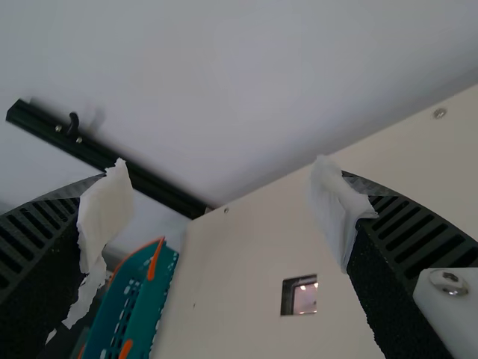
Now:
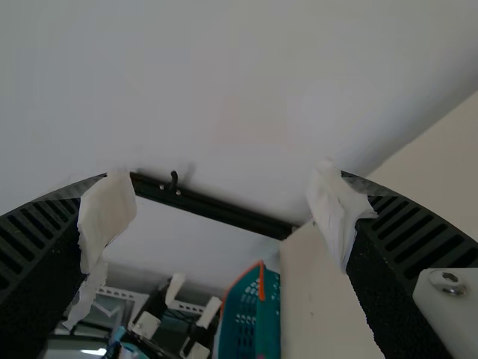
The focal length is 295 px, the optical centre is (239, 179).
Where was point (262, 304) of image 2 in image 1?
[148, 283]
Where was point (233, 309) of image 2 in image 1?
[124, 280]
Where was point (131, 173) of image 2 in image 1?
[21, 101]
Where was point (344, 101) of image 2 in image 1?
[283, 83]
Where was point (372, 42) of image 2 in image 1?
[326, 20]
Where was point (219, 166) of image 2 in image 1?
[133, 121]
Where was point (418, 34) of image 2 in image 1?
[376, 28]
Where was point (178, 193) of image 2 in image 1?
[78, 140]
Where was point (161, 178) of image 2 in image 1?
[59, 117]
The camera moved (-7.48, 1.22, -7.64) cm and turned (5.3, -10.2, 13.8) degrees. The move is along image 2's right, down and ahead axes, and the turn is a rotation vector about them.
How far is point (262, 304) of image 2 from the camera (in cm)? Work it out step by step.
In image 1: (148, 283)
Lens distortion: small
Corrected for the turn = (148, 283) rotated by (-5.3, 10.2, -13.8) degrees = (231, 324)
Parallax in x = 231 - 262 = -31 px
Pixels from centre = 231 - 239 = -8 px
Depth = (focal length * move right - pixels from centre * move ahead) / parallax = (295 * (-7.48) - (-8) * (-7.64)) / (-31) = (-2206.6 - 61.12) / (-31) = -2267.72 / (-31) = 73.2 cm
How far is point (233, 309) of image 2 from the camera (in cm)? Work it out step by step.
In image 1: (124, 280)
Lens distortion: small
Corrected for the turn = (124, 280) rotated by (-5.3, 10.2, -13.8) degrees = (207, 325)
Parallax in x = 207 - 233 = -26 px
Pixels from centre = 207 - 239 = -32 px
Depth = (focal length * move right - pixels from centre * move ahead) / parallax = (295 * (-7.48) - (-32) * (-7.64)) / (-26) = (-2206.6 - 244.48) / (-26) = -2451.08 / (-26) = 94.3 cm
